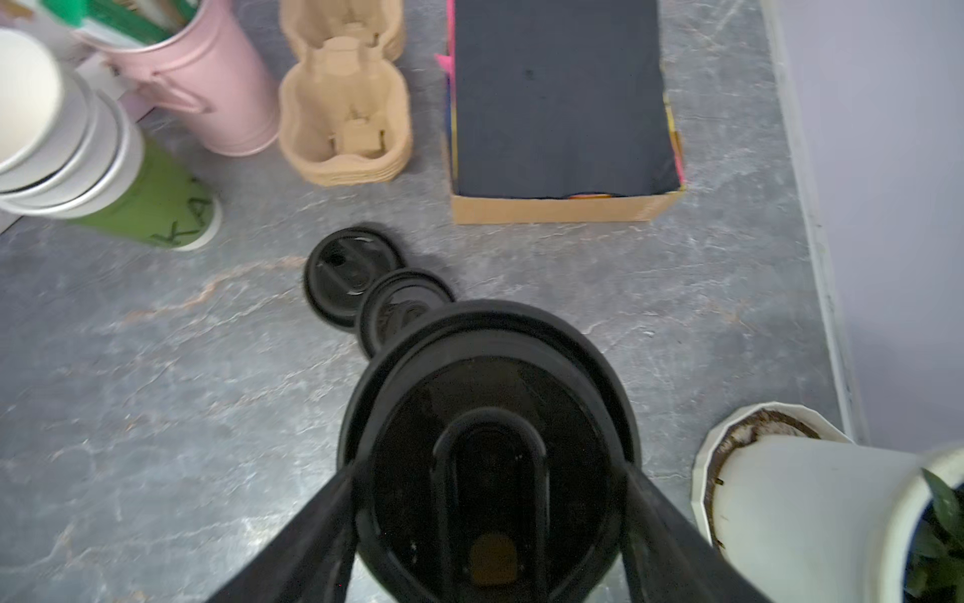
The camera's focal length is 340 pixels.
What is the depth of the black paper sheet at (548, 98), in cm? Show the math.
Real size ≈ 19.2 cm
Opposite edges: (456, 98), (662, 98)
Size in the image = 662 − 456 = 206 px
Depth = focal length × real size ÷ size in the image = 340 × 19.2 ÷ 206 = 31.7 cm
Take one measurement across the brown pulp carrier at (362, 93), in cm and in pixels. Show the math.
Real size ≈ 10.8 cm
Opposite edges: (279, 93), (408, 93)
Size in the image = 408 − 279 = 129 px
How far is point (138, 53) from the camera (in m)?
0.23
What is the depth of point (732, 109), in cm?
39.1
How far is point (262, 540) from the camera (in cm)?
27.2
